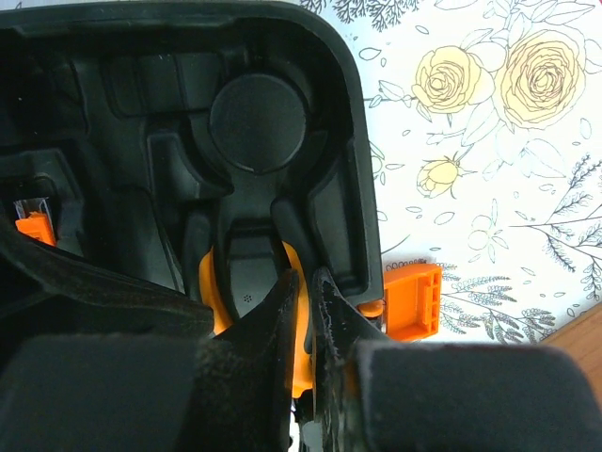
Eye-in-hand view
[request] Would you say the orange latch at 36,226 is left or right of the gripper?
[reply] The answer is left.
